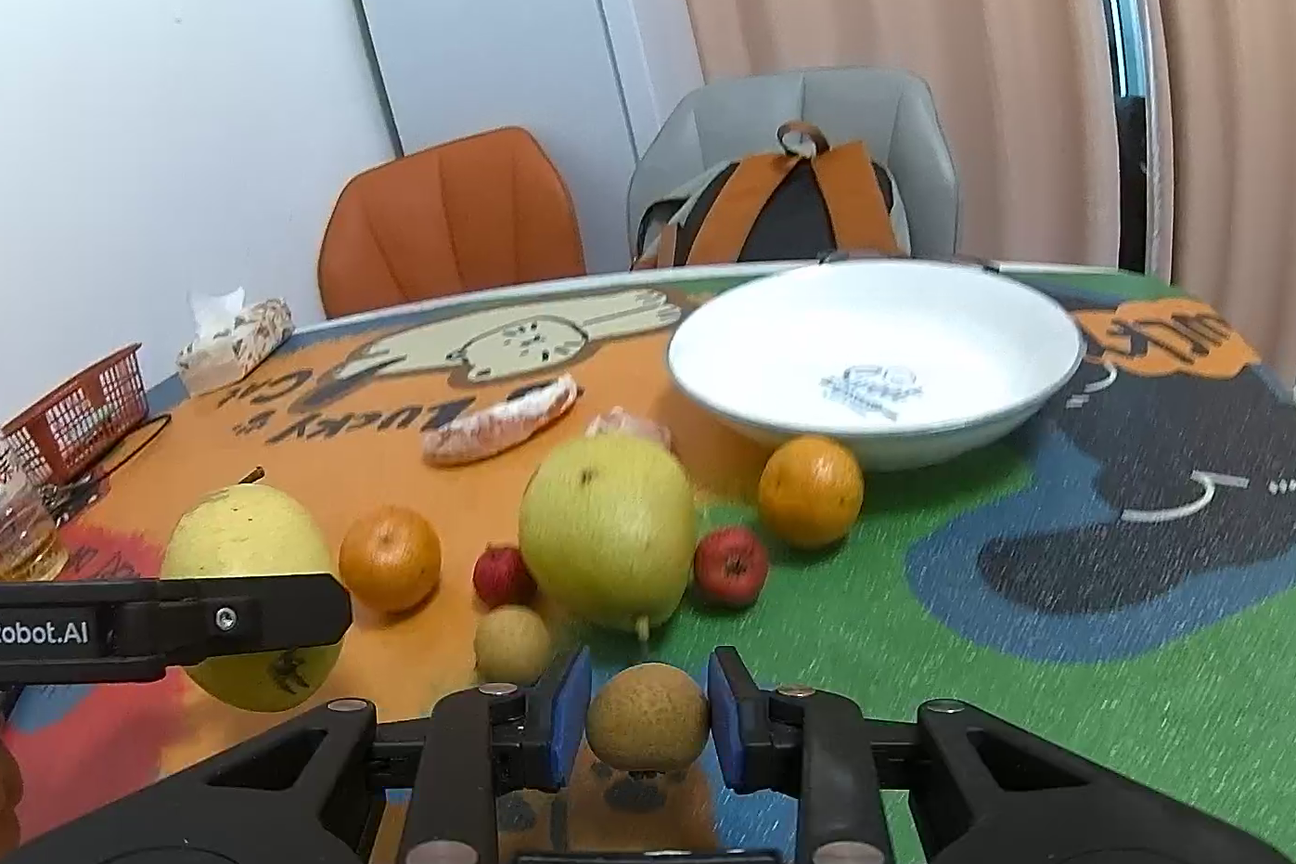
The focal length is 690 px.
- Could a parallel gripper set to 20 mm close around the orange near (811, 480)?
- nope
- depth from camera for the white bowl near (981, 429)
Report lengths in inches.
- 9.5 in
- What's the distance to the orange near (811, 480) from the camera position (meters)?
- 0.236 m
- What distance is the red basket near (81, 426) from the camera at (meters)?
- 0.560 m
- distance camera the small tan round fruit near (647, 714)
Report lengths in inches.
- 4.8 in
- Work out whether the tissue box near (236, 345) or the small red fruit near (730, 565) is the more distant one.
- the tissue box
